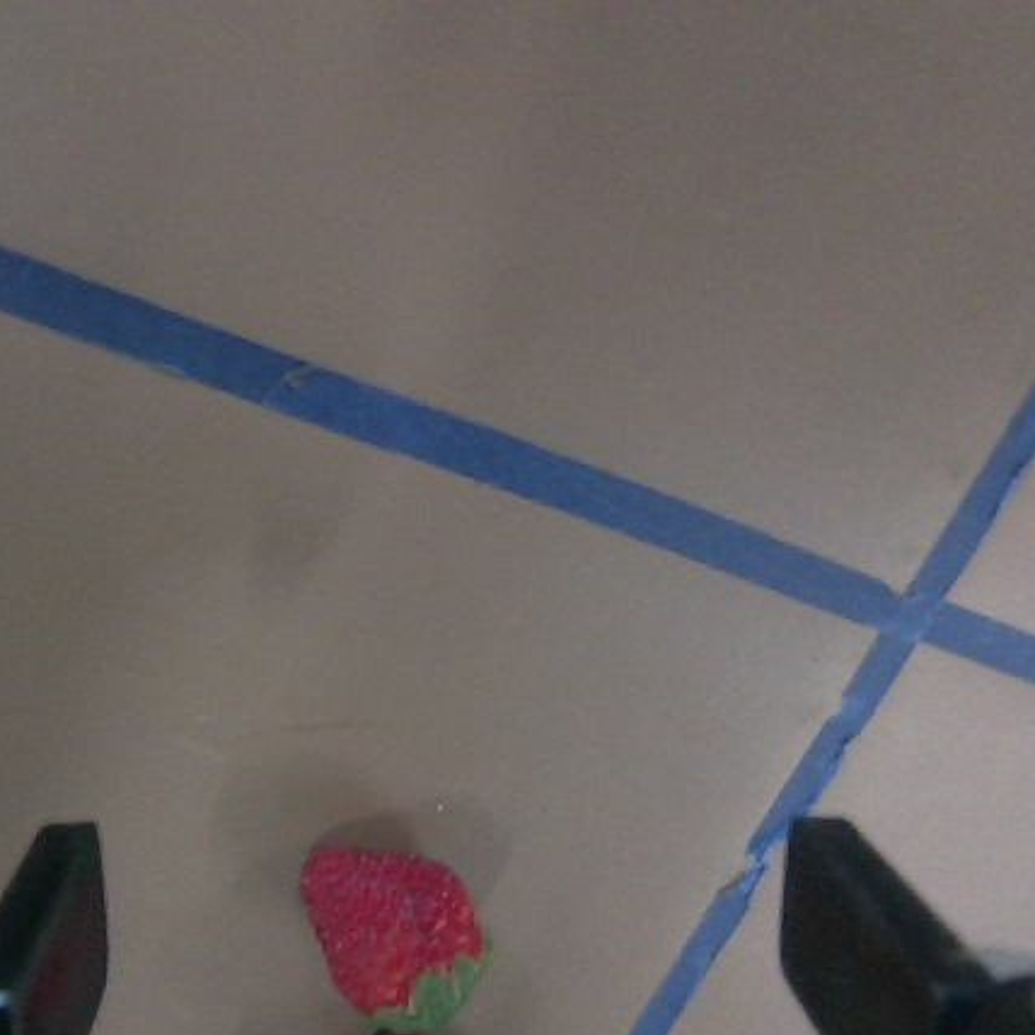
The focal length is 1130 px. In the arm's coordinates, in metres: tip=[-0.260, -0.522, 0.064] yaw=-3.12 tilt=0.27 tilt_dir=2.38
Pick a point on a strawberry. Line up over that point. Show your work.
Strawberry: at (405, 944)
Going straight down, the gripper lands at: (365, 662)
Offset right in the picture ≈ 0.002 m
Offset up in the picture ≈ -0.044 m
Picture right, in the arm's axes = (cos(yaw), sin(yaw)) = (cos(-3.12), sin(-3.12)) = (-1.000, -0.022)
Picture up, in the arm's axes = (-sin(yaw), cos(yaw)) = (0.022, -1.000)
Move = offset right × picture right + offset up × picture up = 0.002 × (-1.000, -0.022) + (-0.044) × (0.022, -1.000) = (-0.003, 0.044) m
New position = tip + move = (-0.260, -0.522) + (-0.003, 0.044) = (-0.263, -0.478) m
Length of the move = √((-0.003)² + 0.044²) = 0.044 m
Already lined up (within 0.02 m)? 0.044 ≥ 0.02, so no
